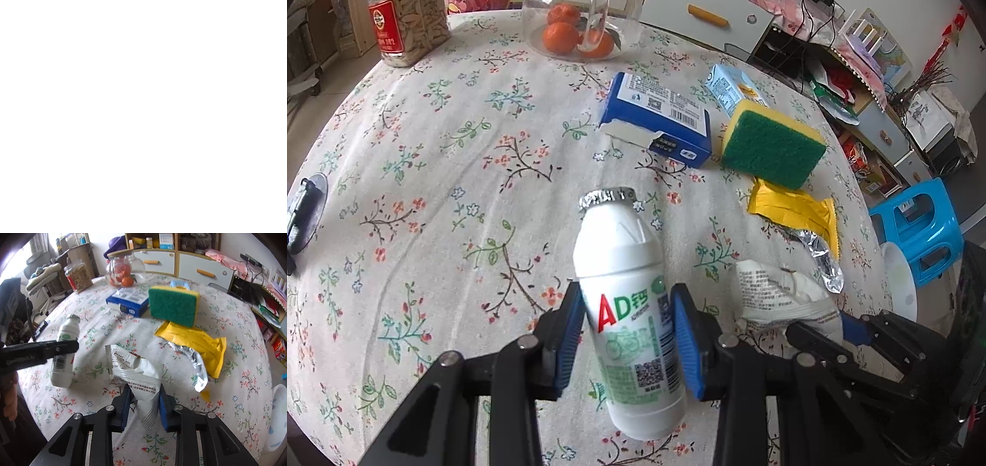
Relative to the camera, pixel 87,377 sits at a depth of 15.6 centimeters.
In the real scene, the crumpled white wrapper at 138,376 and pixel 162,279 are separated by 35.6 centimeters, point to point.
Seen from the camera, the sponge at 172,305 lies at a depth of 15.9 centimeters.
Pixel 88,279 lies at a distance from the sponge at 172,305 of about 42.0 centimeters.
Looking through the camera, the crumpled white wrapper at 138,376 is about 11.1 centimeters away.
